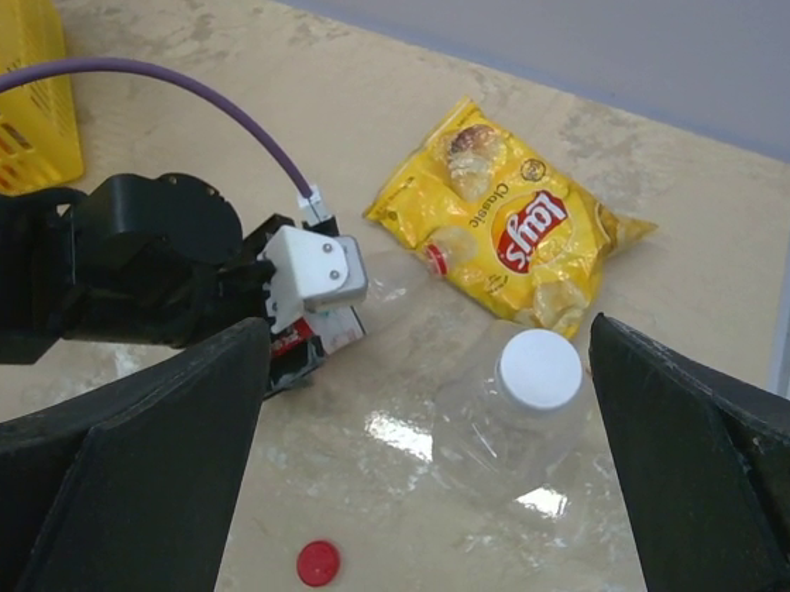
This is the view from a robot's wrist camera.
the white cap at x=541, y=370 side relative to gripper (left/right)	Right.
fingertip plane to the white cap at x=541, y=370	4.5 centimetres.
